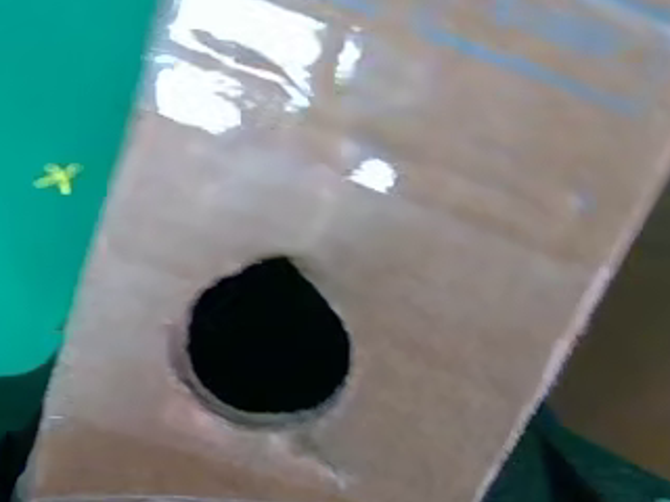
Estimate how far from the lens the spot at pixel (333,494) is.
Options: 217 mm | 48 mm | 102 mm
102 mm
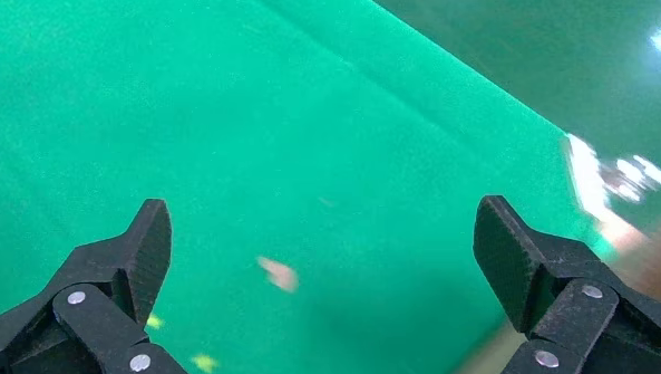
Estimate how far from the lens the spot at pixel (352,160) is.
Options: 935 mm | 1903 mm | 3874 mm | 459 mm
459 mm
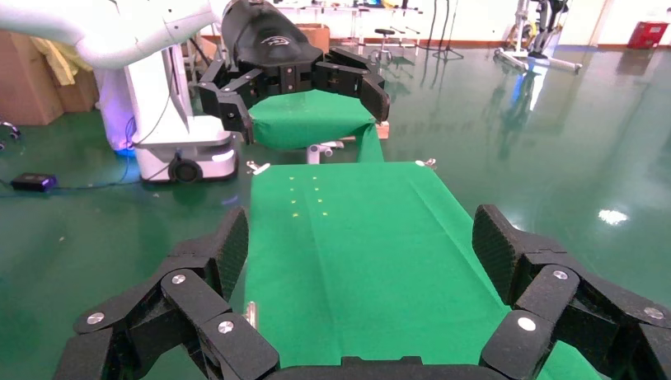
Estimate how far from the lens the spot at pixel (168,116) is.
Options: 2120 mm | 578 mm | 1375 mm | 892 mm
2120 mm
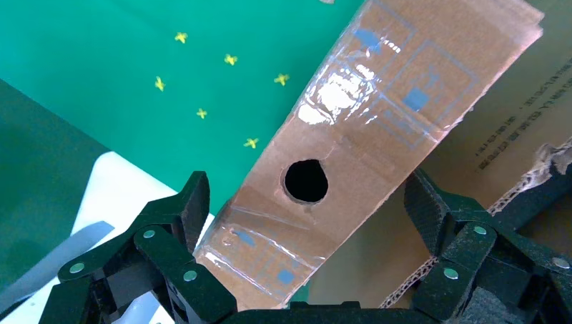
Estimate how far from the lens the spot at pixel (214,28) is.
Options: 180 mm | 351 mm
351 mm
